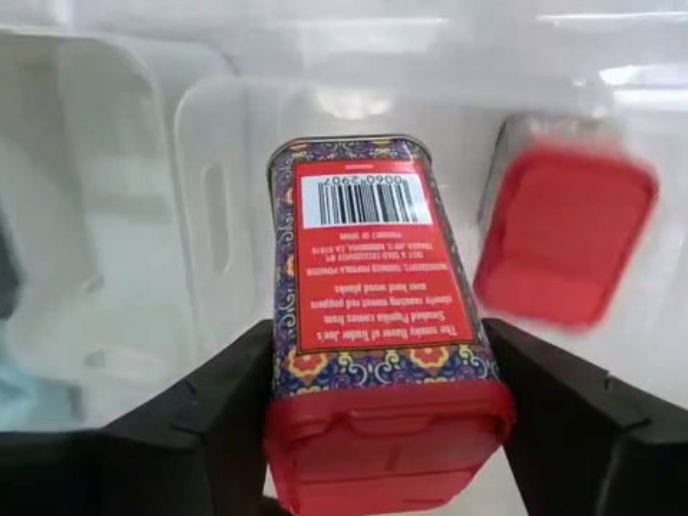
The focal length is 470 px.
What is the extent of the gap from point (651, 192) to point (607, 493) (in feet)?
0.38

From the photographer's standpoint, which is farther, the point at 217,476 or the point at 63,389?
the point at 63,389

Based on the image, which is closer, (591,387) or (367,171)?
(591,387)

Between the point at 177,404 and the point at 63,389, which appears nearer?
the point at 177,404

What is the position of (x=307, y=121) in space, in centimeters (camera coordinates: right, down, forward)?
(-2.0, -7.3, 24.9)

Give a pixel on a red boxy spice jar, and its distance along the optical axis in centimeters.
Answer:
(376, 273), 9.9 centimeters

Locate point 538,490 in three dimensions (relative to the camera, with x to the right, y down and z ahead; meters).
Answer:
(0.033, 0.040, 0.080)

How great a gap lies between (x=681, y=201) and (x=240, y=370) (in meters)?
0.23

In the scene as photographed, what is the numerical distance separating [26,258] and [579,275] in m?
0.30

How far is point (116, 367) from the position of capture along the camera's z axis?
1.252 ft

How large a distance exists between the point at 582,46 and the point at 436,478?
192 millimetres

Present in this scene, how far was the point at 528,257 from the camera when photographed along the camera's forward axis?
165 mm

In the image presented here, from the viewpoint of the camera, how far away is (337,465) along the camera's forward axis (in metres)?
0.09

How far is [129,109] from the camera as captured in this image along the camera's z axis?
0.28 metres

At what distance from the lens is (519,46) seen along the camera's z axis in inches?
8.21

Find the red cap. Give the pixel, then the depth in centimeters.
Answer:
(386, 429), 8.1 centimeters

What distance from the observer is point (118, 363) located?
38.0 cm

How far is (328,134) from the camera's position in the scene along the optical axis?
0.819ft

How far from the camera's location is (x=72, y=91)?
11.02 inches
